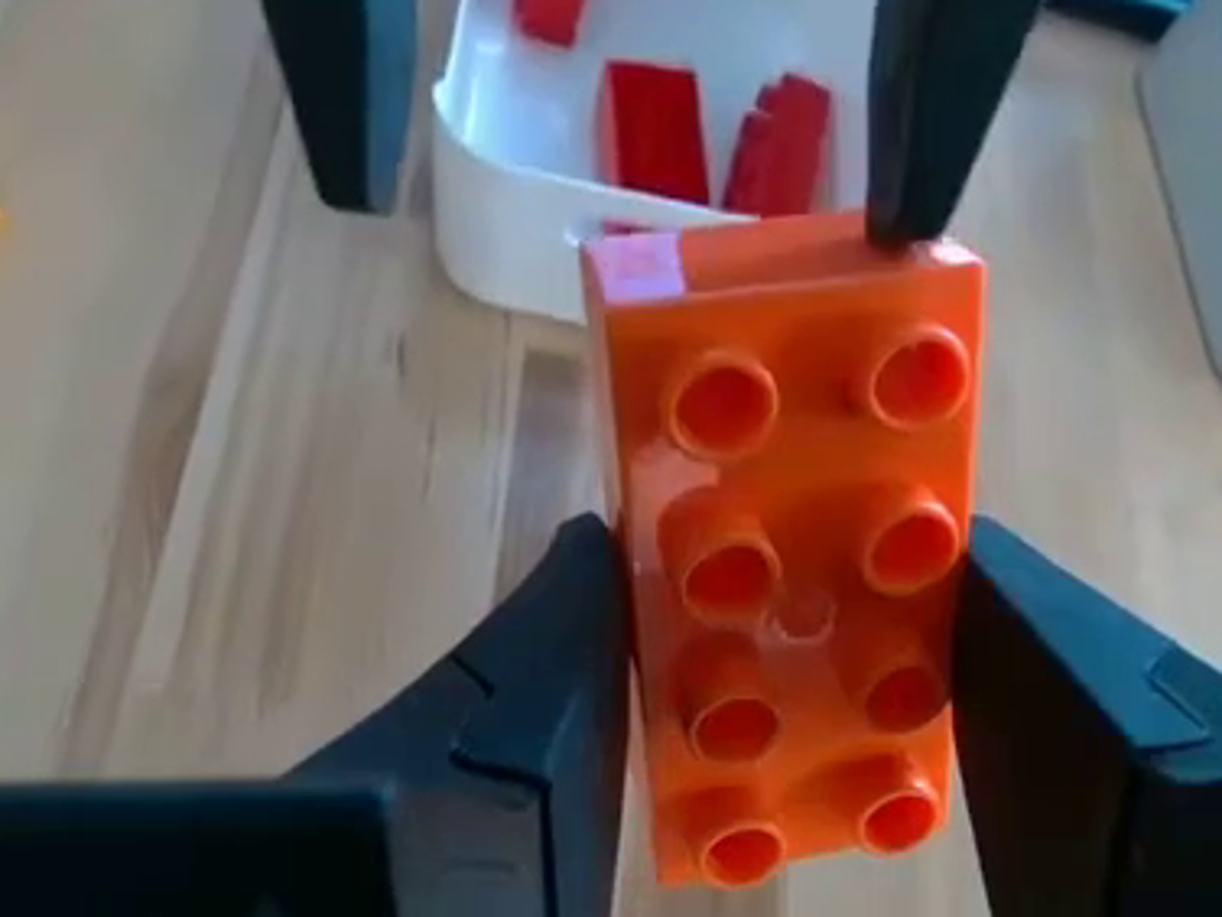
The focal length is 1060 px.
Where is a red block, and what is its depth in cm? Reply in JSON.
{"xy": [651, 144], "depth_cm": 34.6}
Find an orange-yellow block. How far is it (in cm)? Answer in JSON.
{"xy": [781, 336], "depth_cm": 8.6}
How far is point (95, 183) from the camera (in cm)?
30.9
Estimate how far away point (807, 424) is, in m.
0.089
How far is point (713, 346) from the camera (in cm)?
8.6
